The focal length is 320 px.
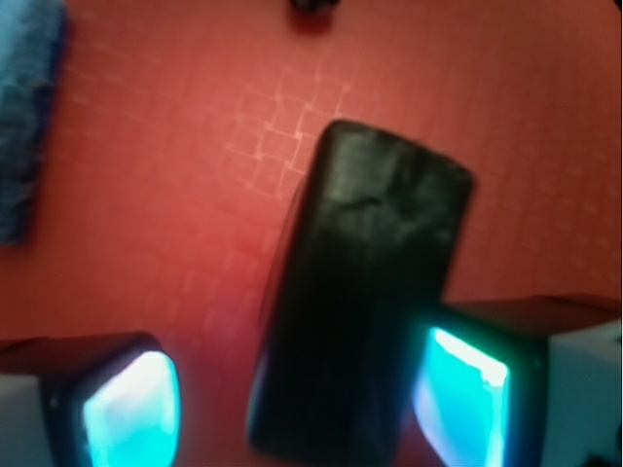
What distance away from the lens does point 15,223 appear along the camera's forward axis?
3.16 inches

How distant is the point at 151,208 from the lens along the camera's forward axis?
0.305 ft

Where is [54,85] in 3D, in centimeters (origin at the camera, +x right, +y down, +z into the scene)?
(-7.1, -4.5, 8.8)

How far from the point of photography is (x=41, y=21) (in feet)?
0.253

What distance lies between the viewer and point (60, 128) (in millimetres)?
92

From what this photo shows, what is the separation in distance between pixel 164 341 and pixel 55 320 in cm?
3.4

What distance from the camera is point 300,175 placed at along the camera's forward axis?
0.306 ft

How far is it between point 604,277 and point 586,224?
0.019 metres

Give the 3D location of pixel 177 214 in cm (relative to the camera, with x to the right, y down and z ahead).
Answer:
(-3.4, -0.7, 9.3)

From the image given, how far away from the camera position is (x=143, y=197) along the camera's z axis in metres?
0.093

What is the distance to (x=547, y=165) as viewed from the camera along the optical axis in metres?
0.094

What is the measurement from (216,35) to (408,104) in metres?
0.062

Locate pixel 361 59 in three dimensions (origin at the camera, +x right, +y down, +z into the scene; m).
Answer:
(0.020, -0.054, 0.095)

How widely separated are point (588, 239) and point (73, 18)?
0.180 metres

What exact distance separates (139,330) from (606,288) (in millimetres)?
146

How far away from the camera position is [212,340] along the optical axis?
9.2 centimetres

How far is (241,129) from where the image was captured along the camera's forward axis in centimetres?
9.4

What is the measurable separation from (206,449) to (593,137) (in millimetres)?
156
